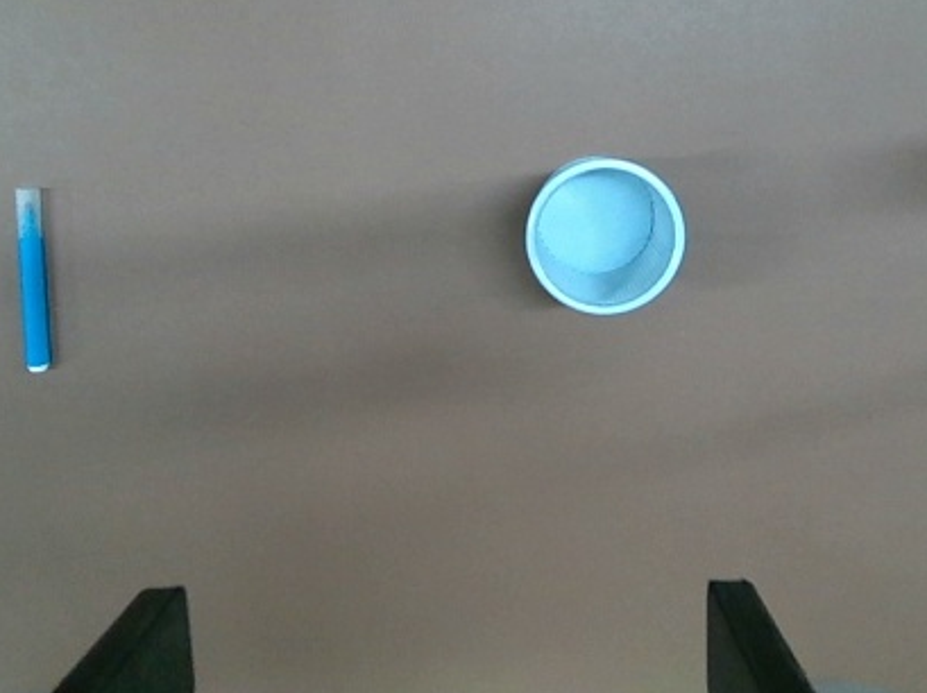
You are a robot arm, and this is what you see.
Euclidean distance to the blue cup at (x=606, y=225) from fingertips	443 millimetres
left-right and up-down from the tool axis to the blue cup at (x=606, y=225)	right 80 millimetres, up 47 millimetres
